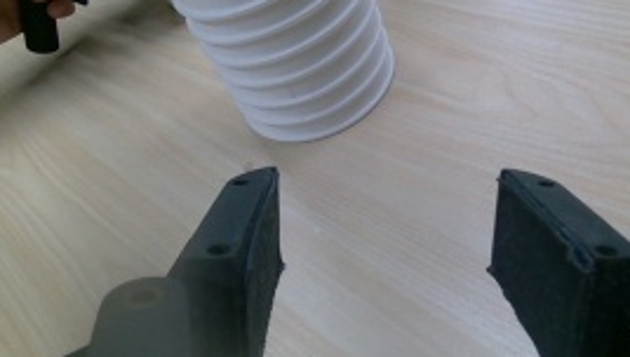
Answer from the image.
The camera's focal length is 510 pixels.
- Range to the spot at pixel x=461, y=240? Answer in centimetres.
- 19.4 cm
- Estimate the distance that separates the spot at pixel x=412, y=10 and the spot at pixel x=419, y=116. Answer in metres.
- 0.086 m
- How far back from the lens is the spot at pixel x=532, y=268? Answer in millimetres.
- 87 mm
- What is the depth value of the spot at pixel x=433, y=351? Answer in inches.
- 6.8 in
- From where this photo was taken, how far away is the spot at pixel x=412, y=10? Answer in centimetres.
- 29.4 cm
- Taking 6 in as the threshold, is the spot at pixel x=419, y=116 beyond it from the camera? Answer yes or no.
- Yes
